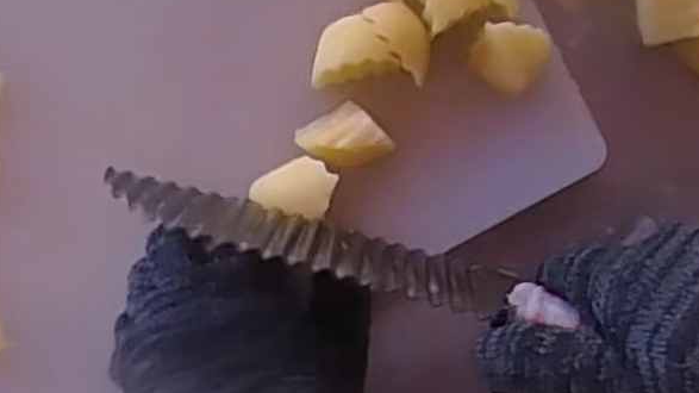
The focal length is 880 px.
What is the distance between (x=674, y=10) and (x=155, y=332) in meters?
0.226

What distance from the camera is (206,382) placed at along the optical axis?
0.301 meters

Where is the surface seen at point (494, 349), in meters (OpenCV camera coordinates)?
(0.047, 0.049, 0.278)

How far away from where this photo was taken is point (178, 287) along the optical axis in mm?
315

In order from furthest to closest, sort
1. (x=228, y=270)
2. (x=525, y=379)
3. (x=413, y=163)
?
(x=413, y=163) → (x=228, y=270) → (x=525, y=379)

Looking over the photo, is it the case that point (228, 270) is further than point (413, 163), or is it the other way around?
point (413, 163)

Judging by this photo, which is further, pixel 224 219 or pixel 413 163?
pixel 413 163

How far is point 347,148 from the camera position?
0.341 m

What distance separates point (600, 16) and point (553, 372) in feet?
0.547

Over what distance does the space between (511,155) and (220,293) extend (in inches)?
5.18

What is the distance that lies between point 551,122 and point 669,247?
10.1cm

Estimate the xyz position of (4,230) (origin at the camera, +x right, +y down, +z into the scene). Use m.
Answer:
(-0.139, 0.014, 0.371)

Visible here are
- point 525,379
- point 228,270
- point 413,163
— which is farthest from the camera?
point 413,163

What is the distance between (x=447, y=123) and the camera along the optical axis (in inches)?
14.13

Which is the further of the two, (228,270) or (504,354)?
(228,270)

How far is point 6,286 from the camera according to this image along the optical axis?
0.374 metres

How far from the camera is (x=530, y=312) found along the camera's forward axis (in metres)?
0.283

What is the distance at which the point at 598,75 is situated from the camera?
0.372 meters

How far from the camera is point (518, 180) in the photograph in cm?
36.0

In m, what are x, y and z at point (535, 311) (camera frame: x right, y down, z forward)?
(0.061, 0.038, 0.284)

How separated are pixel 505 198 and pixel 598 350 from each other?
106 mm

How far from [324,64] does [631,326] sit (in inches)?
5.94

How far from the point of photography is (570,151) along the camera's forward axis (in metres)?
0.358
